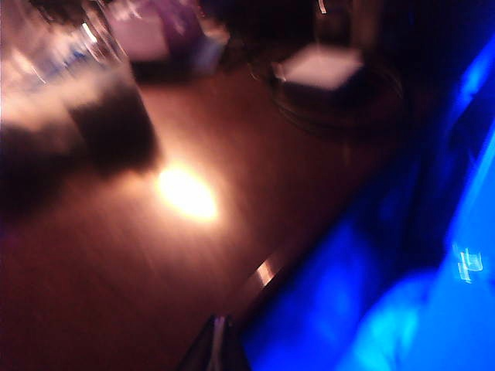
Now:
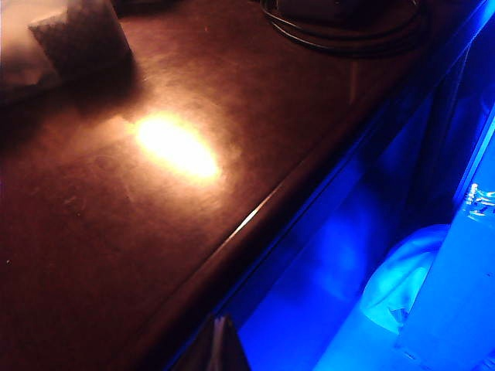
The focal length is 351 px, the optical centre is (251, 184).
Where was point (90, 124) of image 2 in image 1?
[110, 186]
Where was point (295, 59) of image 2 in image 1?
[294, 138]
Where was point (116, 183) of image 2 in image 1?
[133, 245]
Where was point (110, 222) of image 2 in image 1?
[127, 283]
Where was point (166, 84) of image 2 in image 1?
[181, 153]
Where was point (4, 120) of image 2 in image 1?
[30, 176]
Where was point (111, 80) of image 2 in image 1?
[131, 145]
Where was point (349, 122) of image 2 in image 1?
[340, 202]
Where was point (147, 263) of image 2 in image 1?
[159, 324]
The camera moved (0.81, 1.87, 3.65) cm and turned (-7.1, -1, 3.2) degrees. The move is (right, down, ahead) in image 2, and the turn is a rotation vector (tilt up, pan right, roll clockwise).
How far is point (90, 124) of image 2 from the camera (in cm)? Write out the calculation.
In image 1: (110, 186)
Lens distortion: small
With the camera's turn undone = (110, 186) rotated by (7.1, 1, -3.2) degrees = (115, 150)
Disparity in y = 150 - 124 = 26 px
Pixels from centre = 150 - 184 = -34 px
Depth = (focal length * move down - pixels from centre * move ahead) / disparity = (351 * 1.87 - (-34) * 3.65) / 26 = (656.37 - (-124.1)) / 26 = 780.47 / 26 = 30.0 cm
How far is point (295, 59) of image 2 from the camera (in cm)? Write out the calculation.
In image 1: (294, 138)
Lens distortion: small
With the camera's turn undone = (294, 138) rotated by (7.1, 1, -3.2) degrees = (297, 90)
Disparity in y = 90 - 59 = 31 px
Pixels from centre = 90 - 184 = -94 px
Depth = (focal length * move down - pixels from centre * move ahead) / disparity = (351 * 1.87 - (-94) * 3.65) / 31 = (656.37 - (-343.1)) / 31 = 999.47 / 31 = 32.2 cm
